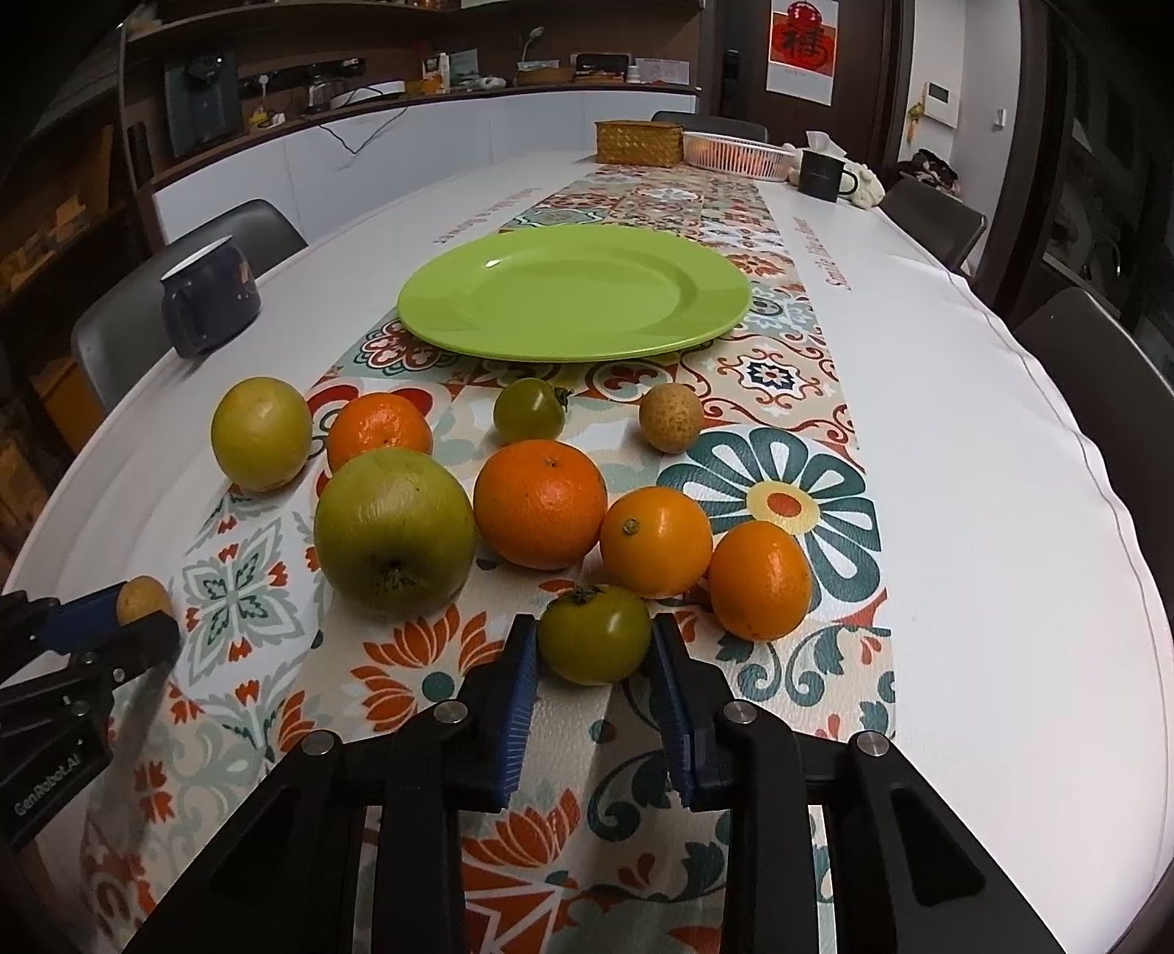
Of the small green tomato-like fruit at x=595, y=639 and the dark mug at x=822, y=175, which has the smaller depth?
The small green tomato-like fruit.

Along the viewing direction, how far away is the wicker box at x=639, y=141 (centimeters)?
66.9 cm.

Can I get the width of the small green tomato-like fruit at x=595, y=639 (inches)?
1.1 in.

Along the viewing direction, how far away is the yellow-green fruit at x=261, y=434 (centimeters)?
14.1 cm.

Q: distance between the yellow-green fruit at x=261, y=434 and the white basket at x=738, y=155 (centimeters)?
94.5 cm.

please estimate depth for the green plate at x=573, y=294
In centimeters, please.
26.3 cm.

